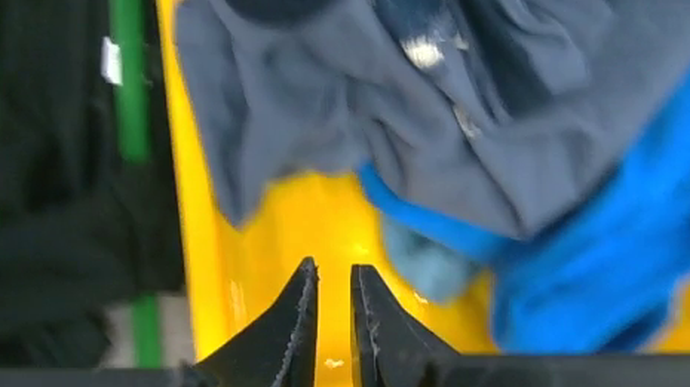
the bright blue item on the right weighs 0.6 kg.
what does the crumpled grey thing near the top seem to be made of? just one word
fabric
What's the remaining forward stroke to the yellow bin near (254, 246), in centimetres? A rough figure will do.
8 cm
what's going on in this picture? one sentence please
a gripper's two dark jaws are over a yellow bin with grey and blue cloth items in it, with some black fabric and a green bar off to the left.
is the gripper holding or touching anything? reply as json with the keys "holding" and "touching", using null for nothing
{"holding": null, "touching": null}
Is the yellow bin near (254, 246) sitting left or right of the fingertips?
left
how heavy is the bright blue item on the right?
it weighs 0.6 kg.
